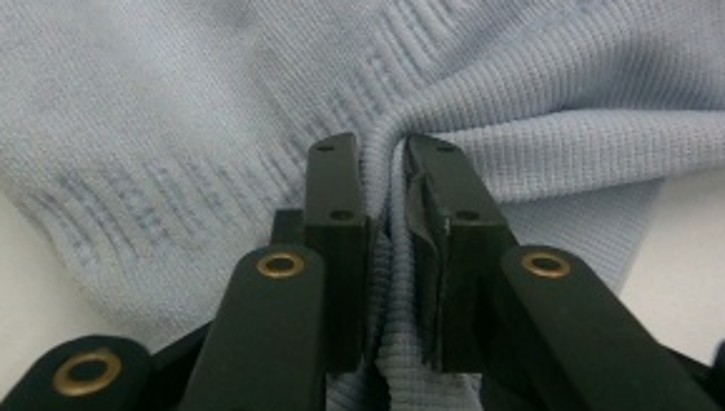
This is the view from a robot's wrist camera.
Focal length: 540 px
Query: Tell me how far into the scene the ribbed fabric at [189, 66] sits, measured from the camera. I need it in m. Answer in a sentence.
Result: I'd estimate 0.121 m.
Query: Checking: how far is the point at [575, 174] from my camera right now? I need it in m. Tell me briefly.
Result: Close to 0.111 m.
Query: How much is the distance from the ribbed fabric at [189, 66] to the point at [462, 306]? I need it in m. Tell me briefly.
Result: 0.082 m or so.
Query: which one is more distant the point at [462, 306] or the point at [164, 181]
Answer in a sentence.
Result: I'd go with the point at [164, 181].
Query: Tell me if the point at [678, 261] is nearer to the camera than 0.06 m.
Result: no
